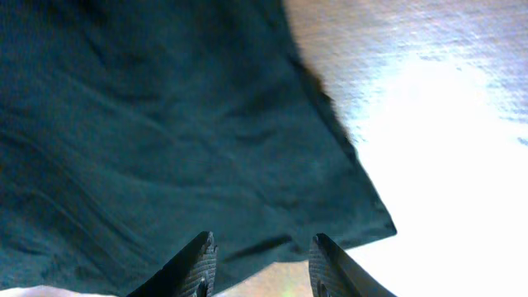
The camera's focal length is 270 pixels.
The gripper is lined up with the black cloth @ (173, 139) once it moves 5.5 centimeters left and 0.6 centimeters up.
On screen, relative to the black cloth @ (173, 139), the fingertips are lower.
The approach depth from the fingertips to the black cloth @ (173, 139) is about 8.1 centimeters.
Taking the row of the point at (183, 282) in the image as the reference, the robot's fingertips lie above it.
